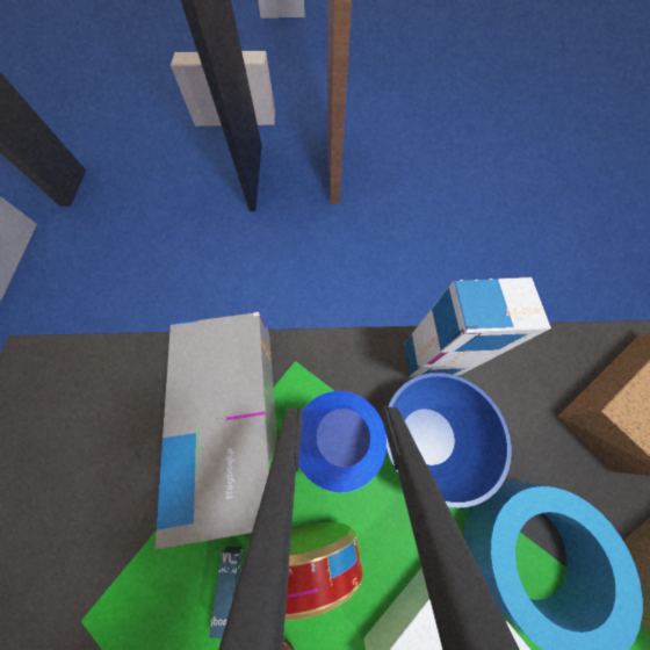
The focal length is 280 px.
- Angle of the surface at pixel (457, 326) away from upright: 0°
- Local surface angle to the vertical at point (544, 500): 90°
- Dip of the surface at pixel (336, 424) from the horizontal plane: 0°
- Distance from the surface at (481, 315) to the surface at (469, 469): 167 mm
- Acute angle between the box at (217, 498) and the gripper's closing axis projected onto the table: 83°
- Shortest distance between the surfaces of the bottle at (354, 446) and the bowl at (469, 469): 10 mm
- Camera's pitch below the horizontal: 67°
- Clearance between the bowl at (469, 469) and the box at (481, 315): 8 mm
